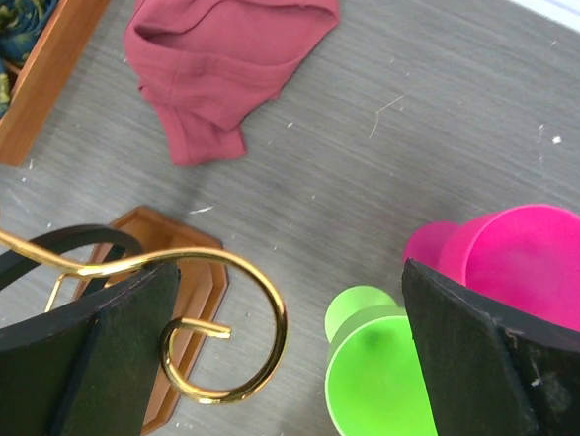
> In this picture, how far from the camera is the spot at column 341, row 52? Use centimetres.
39.0
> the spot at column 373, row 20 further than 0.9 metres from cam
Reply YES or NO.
NO
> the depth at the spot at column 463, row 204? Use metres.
0.376
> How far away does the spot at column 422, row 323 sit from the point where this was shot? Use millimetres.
127
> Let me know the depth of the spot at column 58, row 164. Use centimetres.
40.3
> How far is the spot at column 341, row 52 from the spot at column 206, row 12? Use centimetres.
13.7
